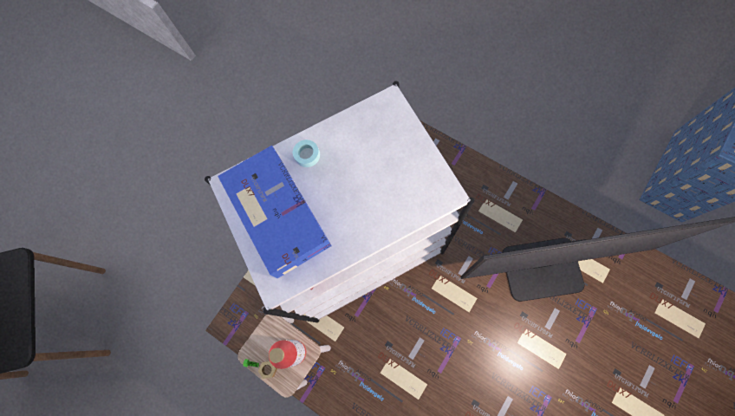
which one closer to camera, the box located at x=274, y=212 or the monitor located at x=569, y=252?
Closer: the box
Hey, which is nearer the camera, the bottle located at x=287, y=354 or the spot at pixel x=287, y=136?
The nearer one is the bottle located at x=287, y=354.
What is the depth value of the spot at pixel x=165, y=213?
84.2 in.
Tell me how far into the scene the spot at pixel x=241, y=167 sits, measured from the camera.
Roughly 33.1 in.
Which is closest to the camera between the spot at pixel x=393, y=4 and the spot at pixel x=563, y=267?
The spot at pixel x=563, y=267 is closer to the camera.
